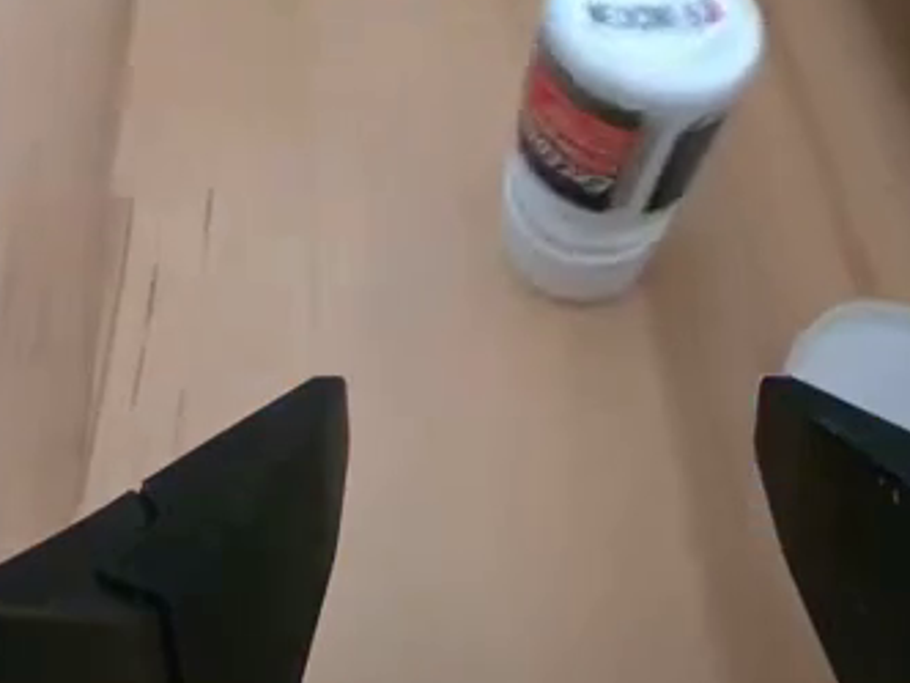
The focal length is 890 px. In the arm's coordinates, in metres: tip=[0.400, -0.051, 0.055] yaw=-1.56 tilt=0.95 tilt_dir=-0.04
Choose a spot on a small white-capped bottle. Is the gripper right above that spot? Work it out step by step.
Small white-capped bottle: pixel (629, 116)
Spot straight below the gripper: (512, 543)
Error right in the picture ≈ 0.010 m
Error up in the picture ≈ 0.044 m
Picture right, in the arm's axes = (cos(yaw), sin(yaw)) = (cos(-1.56), sin(-1.56)) = (0.011, -1.000)
Picture up, in the arm's axes = (-sin(yaw), cos(yaw)) = (1.000, 0.011)
Move = error right × picture right + error up × picture up = 0.010 × (0.011, -1.000) + 0.044 × (1.000, 0.011) = (0.044, -0.010) m
Target = tip + move = (0.400, -0.051) + (0.044, -0.010) = (0.444, -0.061) m
Distance to move = √(0.044² + (-0.010)²) = 0.045 m
Lined up (within 0.02 m)? 0.045 ≥ 0.02, so no
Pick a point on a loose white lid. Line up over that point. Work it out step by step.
Loose white lid: pixel (903, 385)
Spot straight below the gripper: (512, 543)
Error right in the picture ≈ 0.079 m
Error up in the picture ≈ 0.033 m
Picture right, in the arm's axes = (cos(yaw), sin(yaw)) = (cos(-1.56), sin(-1.56)) = (0.011, -1.000)
Picture up, in the arm's axes = (-sin(yaw), cos(yaw)) = (1.000, 0.011)
Move = error right × picture right + error up × picture up = 0.079 × (0.011, -1.000) + 0.033 × (1.000, 0.011) = (0.034, -0.079) m
Target = tip + move = (0.400, -0.051) + (0.034, -0.079) = (0.434, -0.130) m
Distance to move = √(0.034² + (-0.079)²) = 0.086 m
Lined up to begin with (within 0.02 m)? 0.086 ≥ 0.02, so no
